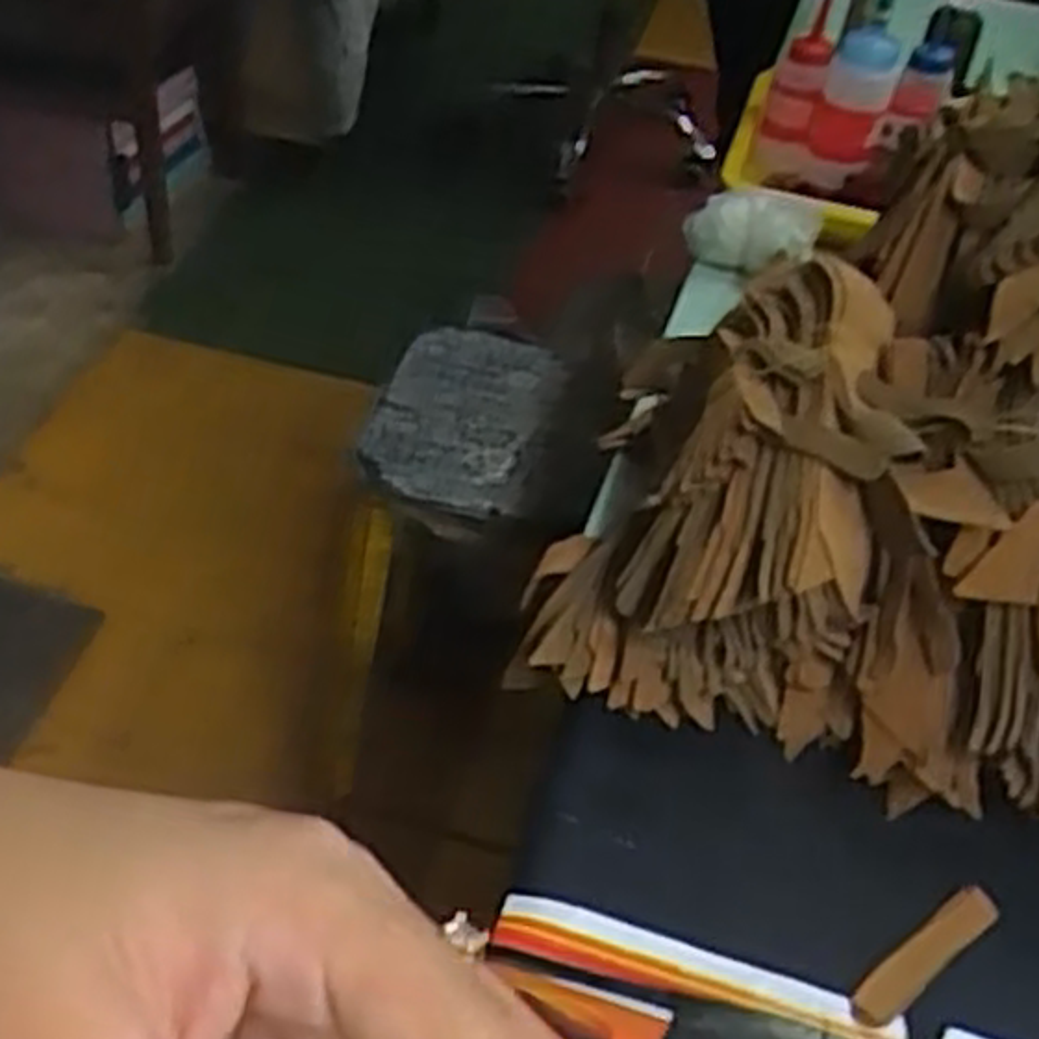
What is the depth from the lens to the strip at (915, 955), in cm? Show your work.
Edge pixels: (857, 1021), (987, 893)
True span across the line of sight ≈ 8.5 cm
Apparent span = √((987 − 857)² + (1021 − 893)²) = 182 px
Focal length ≈ 1340 px
Depth = focal length × true span ÷ apparent span = 1340 × 8.5 ÷ 182 = 62.6 cm
